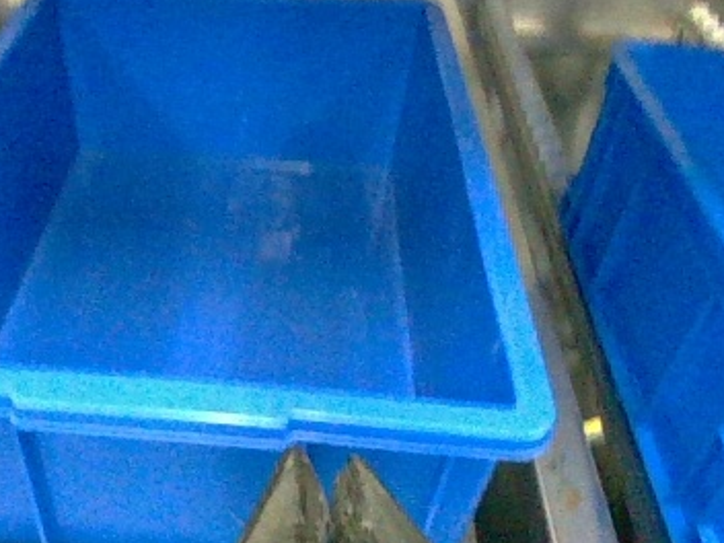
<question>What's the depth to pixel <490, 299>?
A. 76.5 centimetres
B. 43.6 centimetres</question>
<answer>B. 43.6 centimetres</answer>
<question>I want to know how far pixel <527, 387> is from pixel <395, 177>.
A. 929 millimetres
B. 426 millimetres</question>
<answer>B. 426 millimetres</answer>
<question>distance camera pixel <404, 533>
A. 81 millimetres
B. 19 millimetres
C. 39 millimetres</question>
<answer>A. 81 millimetres</answer>
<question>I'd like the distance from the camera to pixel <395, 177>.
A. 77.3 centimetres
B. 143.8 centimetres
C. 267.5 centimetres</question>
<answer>A. 77.3 centimetres</answer>
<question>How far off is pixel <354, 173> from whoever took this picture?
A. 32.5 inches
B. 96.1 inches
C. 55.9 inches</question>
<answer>A. 32.5 inches</answer>
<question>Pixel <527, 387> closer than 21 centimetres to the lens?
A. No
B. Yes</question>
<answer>A. No</answer>
